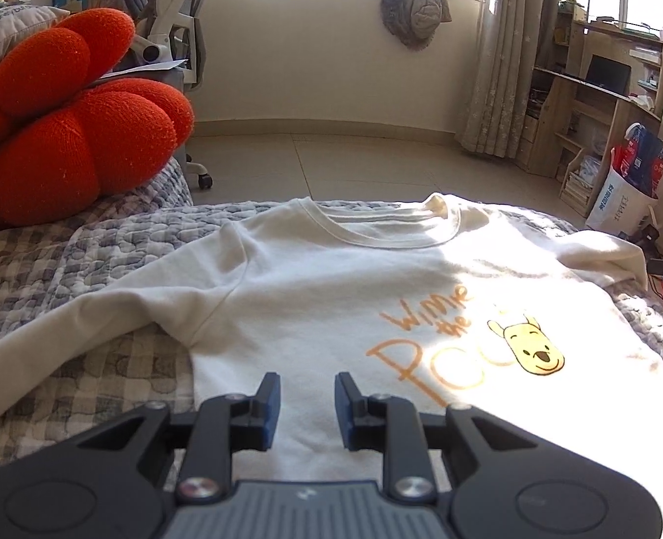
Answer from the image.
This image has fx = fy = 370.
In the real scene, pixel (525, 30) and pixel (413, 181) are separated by 137 cm, point to point.
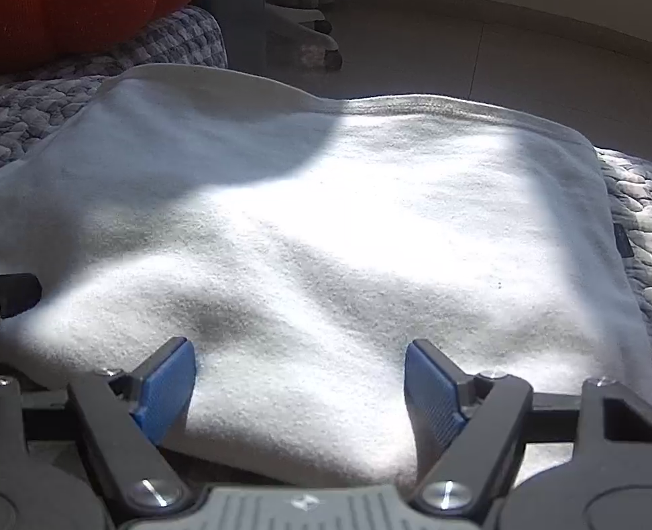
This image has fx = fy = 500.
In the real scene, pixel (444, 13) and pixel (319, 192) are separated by 202 cm, point to point.
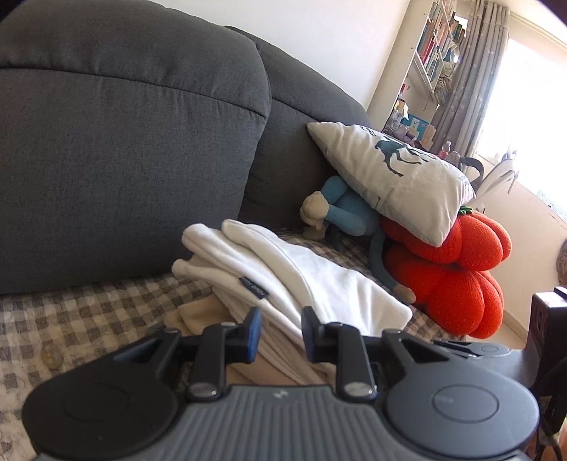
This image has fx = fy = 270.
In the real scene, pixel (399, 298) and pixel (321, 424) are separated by 51 cm, point to point.
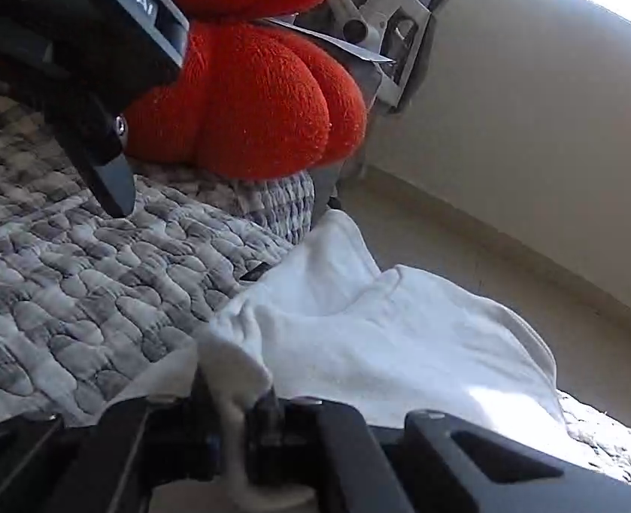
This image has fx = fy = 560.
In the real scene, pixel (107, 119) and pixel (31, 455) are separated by 9 cm, point to point.
